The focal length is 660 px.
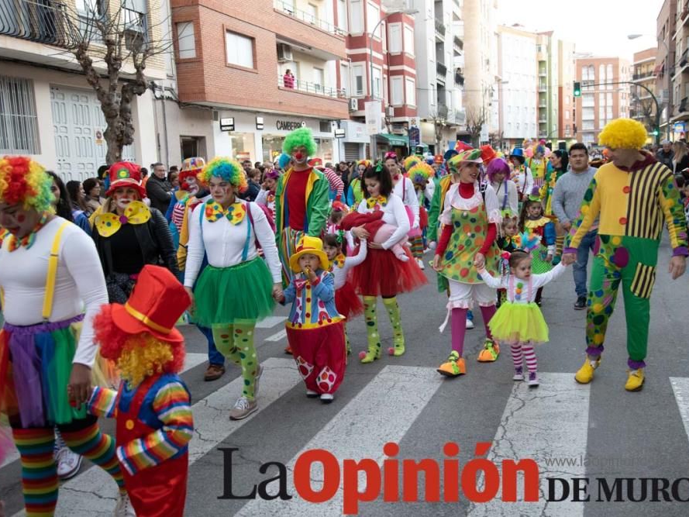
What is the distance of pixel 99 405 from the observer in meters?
3.29

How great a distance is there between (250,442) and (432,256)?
9.98m

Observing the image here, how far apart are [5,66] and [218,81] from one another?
806 cm

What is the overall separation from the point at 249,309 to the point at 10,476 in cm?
200

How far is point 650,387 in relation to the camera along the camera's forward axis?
18.2ft

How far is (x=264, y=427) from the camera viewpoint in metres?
5.07

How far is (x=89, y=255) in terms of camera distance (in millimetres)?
3345

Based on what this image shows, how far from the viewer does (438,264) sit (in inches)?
249

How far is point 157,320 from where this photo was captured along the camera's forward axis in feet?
9.54

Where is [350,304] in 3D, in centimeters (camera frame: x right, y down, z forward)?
(6, 47, 675)

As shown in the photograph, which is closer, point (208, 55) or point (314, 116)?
point (208, 55)

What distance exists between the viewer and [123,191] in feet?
18.2

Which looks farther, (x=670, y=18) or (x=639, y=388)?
(x=670, y=18)

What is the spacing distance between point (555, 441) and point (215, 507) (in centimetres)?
231

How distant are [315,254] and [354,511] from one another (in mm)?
2339

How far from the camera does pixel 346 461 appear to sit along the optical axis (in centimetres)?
434

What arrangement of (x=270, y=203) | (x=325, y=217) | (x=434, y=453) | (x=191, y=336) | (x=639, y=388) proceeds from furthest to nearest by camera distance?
(x=270, y=203) > (x=191, y=336) > (x=325, y=217) > (x=639, y=388) > (x=434, y=453)

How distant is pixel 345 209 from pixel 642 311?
422 centimetres

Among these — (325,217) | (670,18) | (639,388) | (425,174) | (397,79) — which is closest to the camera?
(639,388)

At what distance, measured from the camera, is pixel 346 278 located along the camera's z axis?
675 cm

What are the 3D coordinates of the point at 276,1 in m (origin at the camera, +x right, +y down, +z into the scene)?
(-2.79, -10.49, 27.03)

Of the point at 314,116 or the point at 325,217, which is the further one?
the point at 314,116

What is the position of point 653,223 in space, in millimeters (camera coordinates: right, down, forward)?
(2458, -277, 5258)
